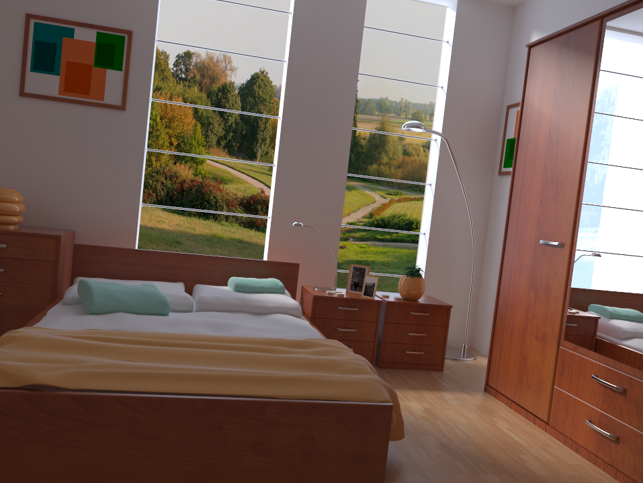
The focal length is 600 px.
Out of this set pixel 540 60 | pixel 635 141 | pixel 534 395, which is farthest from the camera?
pixel 540 60

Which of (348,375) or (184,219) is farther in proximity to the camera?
(184,219)

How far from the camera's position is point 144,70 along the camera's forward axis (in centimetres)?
392

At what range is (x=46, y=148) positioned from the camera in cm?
383

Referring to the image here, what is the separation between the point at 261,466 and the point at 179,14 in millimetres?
5046

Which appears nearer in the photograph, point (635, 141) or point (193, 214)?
point (635, 141)

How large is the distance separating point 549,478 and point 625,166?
131cm

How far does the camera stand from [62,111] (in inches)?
151

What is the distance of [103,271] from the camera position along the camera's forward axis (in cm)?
373

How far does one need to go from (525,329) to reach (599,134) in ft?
3.46

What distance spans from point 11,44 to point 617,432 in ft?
13.0

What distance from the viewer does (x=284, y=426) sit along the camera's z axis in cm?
202

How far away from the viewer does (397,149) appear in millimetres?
6262

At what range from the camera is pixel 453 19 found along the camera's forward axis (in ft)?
14.4

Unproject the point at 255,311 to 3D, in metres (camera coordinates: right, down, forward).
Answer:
(-0.37, 0.40, 3.37)

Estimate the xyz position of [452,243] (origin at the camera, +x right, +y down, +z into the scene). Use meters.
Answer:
(0.99, 0.02, 4.50)

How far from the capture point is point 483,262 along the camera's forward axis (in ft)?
15.0

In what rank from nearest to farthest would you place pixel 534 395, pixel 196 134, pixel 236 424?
1. pixel 236 424
2. pixel 534 395
3. pixel 196 134

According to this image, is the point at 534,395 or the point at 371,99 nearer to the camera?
the point at 534,395

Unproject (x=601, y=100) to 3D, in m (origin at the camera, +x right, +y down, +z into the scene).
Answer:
(1.27, -0.64, 2.70)

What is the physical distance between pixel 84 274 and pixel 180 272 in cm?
58

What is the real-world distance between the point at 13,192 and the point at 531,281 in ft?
9.89

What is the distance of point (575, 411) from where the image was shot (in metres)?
2.69
